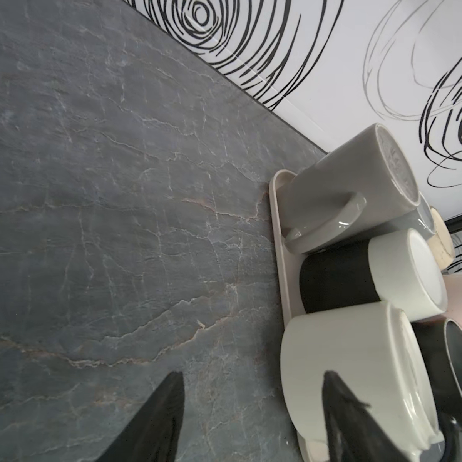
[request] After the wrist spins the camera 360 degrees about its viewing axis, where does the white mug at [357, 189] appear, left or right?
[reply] right
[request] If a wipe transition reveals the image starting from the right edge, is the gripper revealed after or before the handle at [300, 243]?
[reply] after
